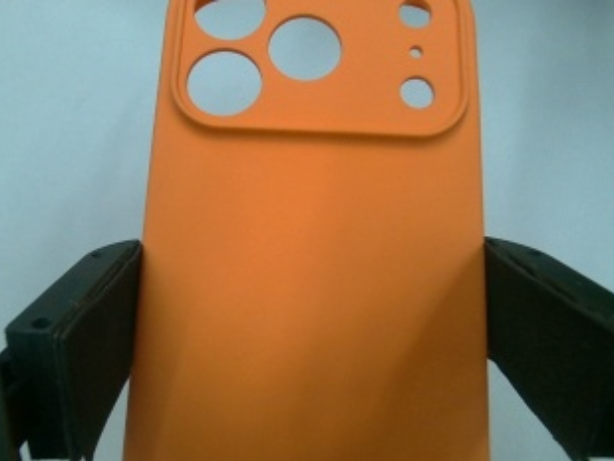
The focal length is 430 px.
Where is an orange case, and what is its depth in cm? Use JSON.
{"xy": [308, 368], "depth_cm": 7.9}
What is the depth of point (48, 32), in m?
0.266
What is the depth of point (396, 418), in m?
0.077
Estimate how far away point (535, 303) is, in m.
0.071
